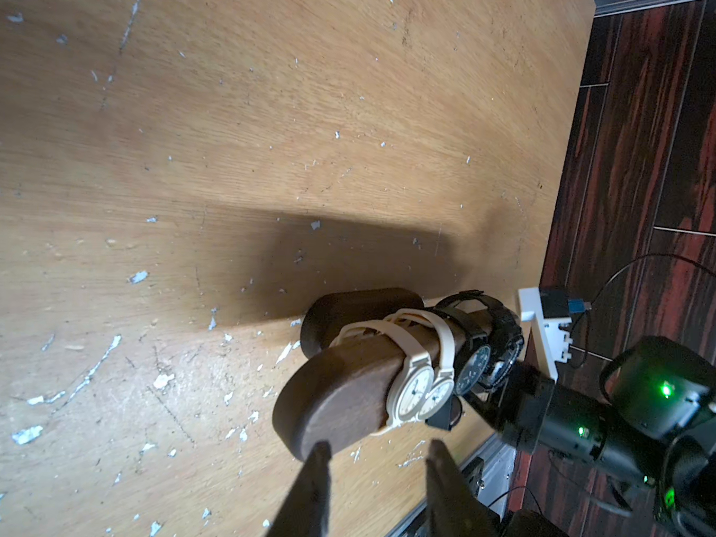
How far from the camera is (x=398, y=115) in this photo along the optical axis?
0.899 ft

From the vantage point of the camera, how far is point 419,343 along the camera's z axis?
0.643 ft

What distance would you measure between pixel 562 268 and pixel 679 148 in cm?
25.0

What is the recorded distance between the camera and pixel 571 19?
0.506m

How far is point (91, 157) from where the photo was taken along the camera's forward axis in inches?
5.74

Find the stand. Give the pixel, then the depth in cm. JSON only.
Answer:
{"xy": [335, 407], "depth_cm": 15.7}

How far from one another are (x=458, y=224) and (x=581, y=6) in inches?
17.17

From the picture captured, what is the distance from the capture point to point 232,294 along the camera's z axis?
204 mm

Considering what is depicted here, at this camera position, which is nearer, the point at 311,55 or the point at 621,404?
the point at 311,55

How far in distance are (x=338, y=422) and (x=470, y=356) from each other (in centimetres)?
10.3

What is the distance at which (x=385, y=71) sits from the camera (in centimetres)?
25.3

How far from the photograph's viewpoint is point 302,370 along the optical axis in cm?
16.1

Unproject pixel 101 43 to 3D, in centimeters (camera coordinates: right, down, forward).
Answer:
(-9.9, -8.2, 14.0)

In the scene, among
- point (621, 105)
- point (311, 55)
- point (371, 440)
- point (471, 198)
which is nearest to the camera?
point (311, 55)

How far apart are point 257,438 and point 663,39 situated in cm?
79.4

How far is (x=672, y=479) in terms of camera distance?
270 millimetres

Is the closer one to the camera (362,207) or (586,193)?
(362,207)

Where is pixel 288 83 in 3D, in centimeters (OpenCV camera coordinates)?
(-3.9, -9.9, 20.1)
